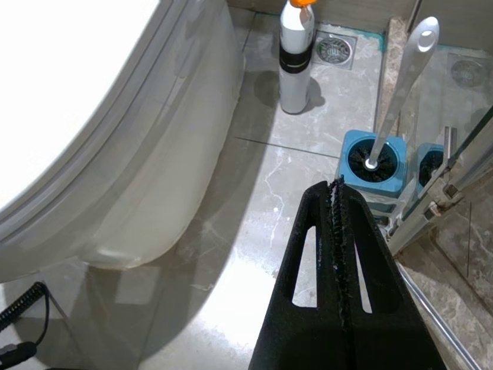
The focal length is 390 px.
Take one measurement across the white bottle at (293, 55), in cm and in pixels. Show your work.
Real span ~ 6.3 cm
Edge pixels: (279, 55), (311, 57)
Span in the image = sqrt((311 - 279)**2 + (57 - 55)**2) = 32 px
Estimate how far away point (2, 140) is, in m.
0.315
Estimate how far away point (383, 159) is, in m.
0.638
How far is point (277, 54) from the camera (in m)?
0.915
